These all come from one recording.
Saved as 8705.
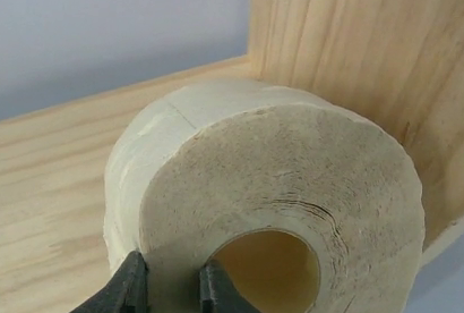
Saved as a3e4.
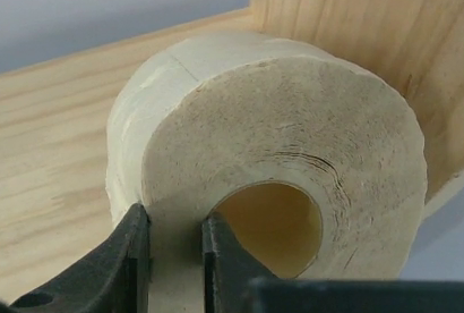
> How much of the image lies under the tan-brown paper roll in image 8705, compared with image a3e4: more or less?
less
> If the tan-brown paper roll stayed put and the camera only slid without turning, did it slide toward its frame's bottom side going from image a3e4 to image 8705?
no
